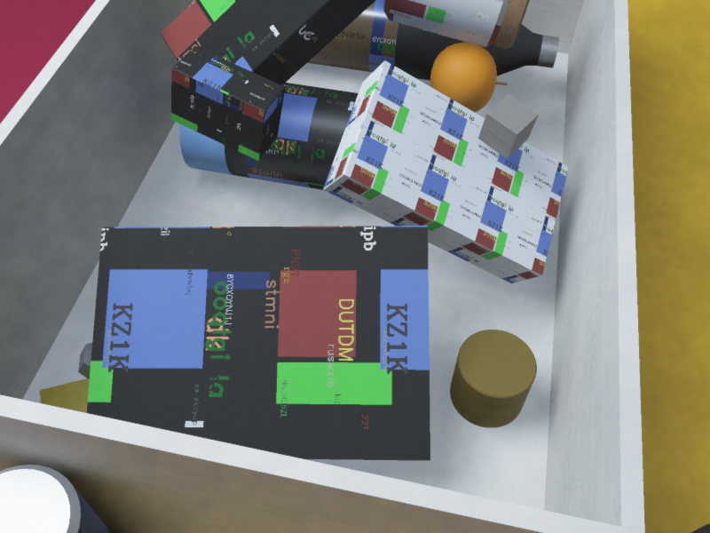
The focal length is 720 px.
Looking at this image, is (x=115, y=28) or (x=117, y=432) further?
(x=115, y=28)

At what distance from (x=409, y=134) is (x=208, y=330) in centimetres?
19.6

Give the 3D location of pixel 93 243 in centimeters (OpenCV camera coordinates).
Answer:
(-21.6, -1.9, 59.3)

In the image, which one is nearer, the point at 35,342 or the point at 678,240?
the point at 35,342

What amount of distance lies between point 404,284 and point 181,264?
0.152 metres

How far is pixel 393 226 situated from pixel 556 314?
0.554ft

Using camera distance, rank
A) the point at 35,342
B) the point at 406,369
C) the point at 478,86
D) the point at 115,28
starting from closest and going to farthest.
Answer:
the point at 406,369
the point at 35,342
the point at 115,28
the point at 478,86

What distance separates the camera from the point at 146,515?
42.0 centimetres

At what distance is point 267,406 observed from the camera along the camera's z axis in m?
0.467

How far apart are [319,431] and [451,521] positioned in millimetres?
156

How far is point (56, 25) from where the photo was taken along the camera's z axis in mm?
2022

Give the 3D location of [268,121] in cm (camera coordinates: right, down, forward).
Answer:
(-6.3, -10.5, 51.8)

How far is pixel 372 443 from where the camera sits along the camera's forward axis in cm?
45.9

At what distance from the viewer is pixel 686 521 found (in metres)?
0.482

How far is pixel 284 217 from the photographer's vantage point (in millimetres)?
639

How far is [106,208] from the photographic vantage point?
603mm

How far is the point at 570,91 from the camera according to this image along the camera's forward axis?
2.363 feet
